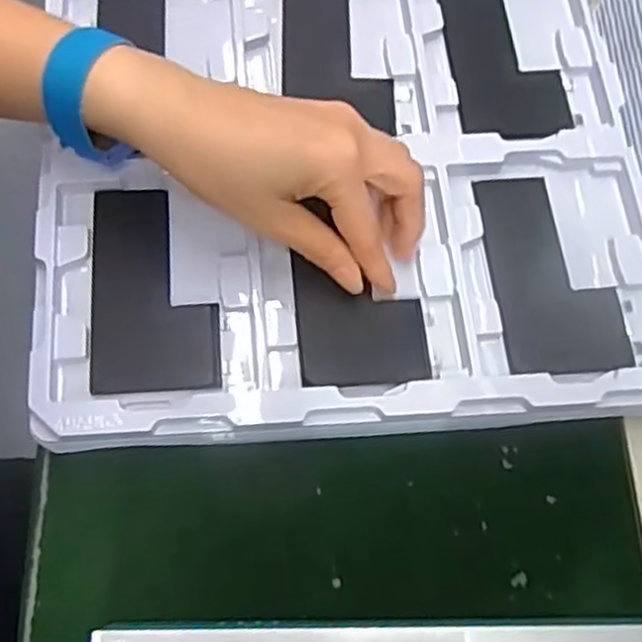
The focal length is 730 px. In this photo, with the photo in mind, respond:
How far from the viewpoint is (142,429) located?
330mm

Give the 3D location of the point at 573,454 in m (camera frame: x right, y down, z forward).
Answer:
(0.127, 0.068, 0.387)

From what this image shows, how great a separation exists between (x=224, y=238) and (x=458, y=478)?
6.67 inches

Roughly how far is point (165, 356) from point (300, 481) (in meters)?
0.092

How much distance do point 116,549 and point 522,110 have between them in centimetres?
31.3

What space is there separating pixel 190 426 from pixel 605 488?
0.211 meters

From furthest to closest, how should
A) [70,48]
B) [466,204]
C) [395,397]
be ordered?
[466,204], [395,397], [70,48]

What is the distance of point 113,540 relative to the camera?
352 mm

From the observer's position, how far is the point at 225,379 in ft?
1.148

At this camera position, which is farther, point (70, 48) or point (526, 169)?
point (526, 169)

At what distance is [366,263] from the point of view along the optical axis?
344 mm

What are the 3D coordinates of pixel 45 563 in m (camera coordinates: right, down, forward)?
(-0.131, 0.115, 0.343)

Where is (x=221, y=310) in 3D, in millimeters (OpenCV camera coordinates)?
(-50, -5, 361)

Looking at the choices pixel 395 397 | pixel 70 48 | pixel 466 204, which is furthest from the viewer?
pixel 466 204

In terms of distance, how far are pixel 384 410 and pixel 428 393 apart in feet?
0.073

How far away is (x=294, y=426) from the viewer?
1.130ft

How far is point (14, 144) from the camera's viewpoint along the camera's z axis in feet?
1.736

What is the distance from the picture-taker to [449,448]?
382 mm

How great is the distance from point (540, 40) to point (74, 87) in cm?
26.9

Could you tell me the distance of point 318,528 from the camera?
0.364 m

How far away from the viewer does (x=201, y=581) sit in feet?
1.155

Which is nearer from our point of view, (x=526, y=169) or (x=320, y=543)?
(x=320, y=543)

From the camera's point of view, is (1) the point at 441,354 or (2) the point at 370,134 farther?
(1) the point at 441,354
